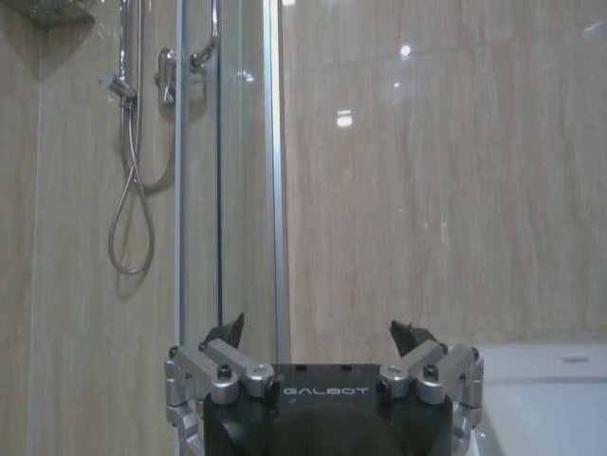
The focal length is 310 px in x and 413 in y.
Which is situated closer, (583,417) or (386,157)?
(583,417)

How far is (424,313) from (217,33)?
2.340ft

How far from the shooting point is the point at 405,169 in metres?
0.893

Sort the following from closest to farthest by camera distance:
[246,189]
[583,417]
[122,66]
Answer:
[583,417], [246,189], [122,66]

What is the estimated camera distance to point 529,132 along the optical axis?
0.835 m

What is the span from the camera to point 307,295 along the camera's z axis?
889mm

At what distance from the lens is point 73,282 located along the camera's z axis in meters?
0.984

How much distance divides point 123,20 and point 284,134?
587 mm

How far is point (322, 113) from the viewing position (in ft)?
3.117

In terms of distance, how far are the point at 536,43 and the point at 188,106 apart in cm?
94.2

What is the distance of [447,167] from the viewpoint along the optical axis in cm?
87.4

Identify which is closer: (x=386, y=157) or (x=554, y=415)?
(x=554, y=415)

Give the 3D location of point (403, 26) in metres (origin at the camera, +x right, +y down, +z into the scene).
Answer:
(0.299, -0.460, 0.932)

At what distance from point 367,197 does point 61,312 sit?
0.994 meters

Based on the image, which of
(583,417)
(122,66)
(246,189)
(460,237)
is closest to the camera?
(583,417)

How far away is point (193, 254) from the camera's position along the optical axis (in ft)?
1.557

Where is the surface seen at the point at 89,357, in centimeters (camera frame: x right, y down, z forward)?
(-66.0, 29.6, 94.7)

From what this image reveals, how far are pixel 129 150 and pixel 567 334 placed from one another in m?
1.292

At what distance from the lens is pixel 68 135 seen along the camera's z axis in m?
1.043

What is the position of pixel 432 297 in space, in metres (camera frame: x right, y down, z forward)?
(0.352, 0.141, 0.846)

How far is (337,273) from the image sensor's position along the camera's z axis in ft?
2.913

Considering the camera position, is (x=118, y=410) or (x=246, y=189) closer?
(x=246, y=189)

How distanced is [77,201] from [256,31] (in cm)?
71.2
